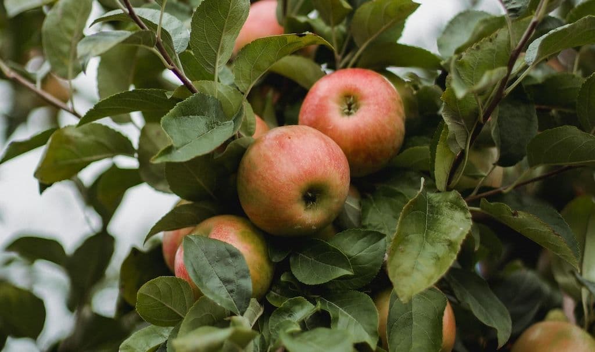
The z-distance from the camera to pixel (381,96) is 65 centimeters.
The z-distance from the camera to the green leaf at (427,241) is 54 centimeters.
The z-distance from the camera to the ripe apple at (293,180) is 58 centimeters.
The z-distance from the camera to pixel (574,146) is 60 centimeters.
The z-distance from the camera to pixel (562,38) is 55 centimeters.
